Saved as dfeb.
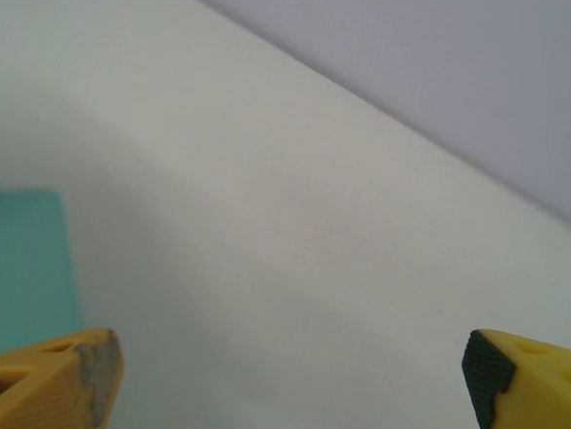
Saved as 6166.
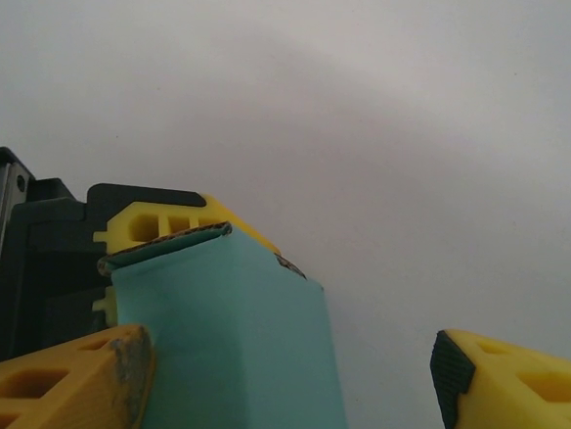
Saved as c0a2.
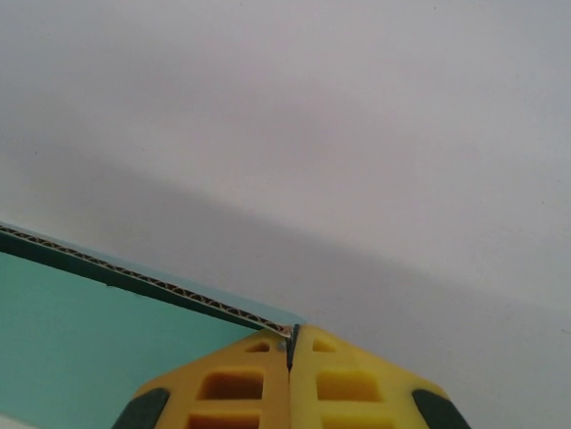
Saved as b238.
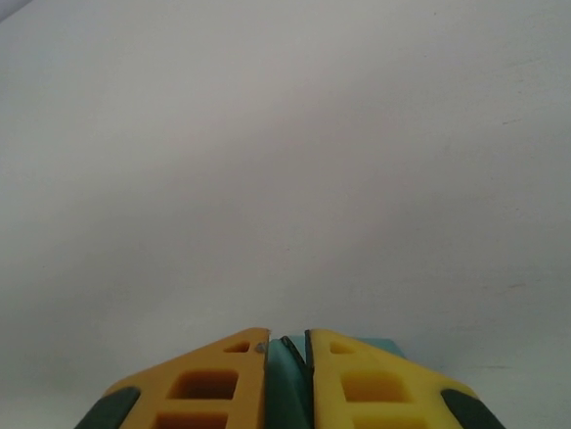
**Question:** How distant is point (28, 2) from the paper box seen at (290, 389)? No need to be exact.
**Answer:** 733 millimetres.

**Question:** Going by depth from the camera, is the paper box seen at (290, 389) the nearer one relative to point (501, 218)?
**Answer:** Yes.

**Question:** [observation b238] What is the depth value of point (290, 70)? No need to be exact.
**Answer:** 269 millimetres.

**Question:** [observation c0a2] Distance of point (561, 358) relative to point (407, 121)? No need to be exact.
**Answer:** 186 millimetres.

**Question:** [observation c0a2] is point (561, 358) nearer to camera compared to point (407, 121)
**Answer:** Yes.

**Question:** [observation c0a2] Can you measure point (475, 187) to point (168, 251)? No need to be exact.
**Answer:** 213 millimetres.

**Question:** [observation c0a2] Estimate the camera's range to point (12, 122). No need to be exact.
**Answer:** 324 millimetres.

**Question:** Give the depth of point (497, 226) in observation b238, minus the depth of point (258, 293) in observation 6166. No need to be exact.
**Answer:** 69 millimetres.

